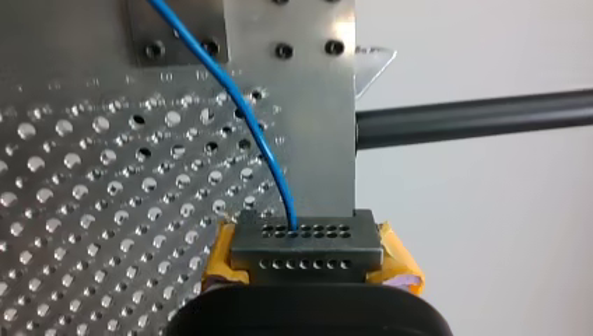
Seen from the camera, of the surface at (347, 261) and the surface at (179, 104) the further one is the surface at (179, 104).
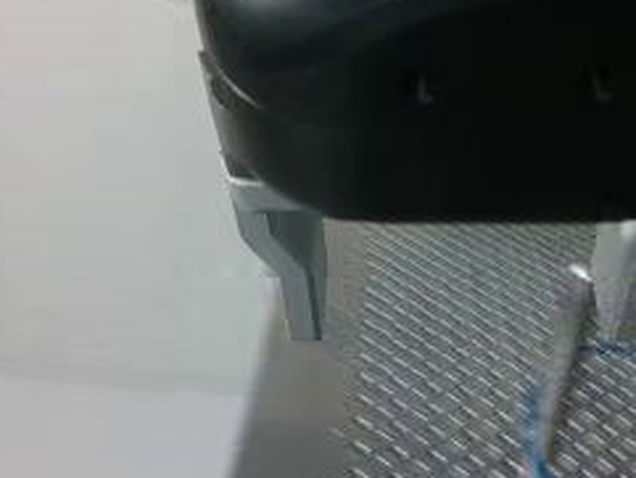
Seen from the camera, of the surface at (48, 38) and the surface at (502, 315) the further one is the surface at (48, 38).
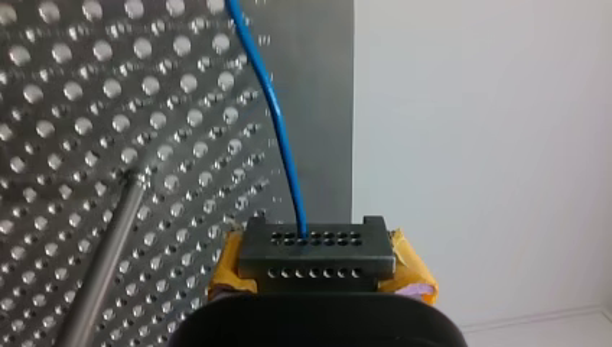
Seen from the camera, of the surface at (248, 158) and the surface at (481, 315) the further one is the surface at (481, 315).
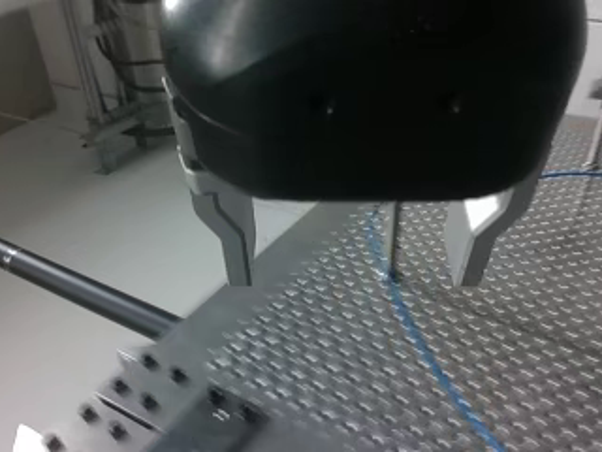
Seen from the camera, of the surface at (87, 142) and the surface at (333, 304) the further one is the surface at (87, 142).
